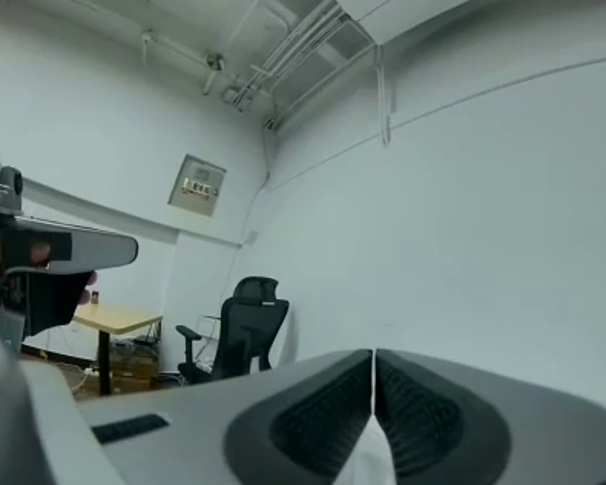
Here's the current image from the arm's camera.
Does the spot at pixel (187, 277) fall at a range of less than 5 m from the camera?
Yes.
Quick one: depth of the spot at pixel (582, 189), in meters? A rough figure will do. Tell me briefly.
Looks like 0.4 m.
Guess how far the spot at pixel (413, 80) is from the lens. Use meters. A rough figure will do. Tell me briefly.
1.2 m.
how far away is the spot at pixel (303, 227) from the camera in this shot
Use meters. A rough figure will do. Tell me briefly.
Looks like 1.7 m.
I'd like the distance from the camera to the spot at pixel (195, 238). Use meters. A rough figure will do. Tell me briefly.
Its depth is about 2.2 m.
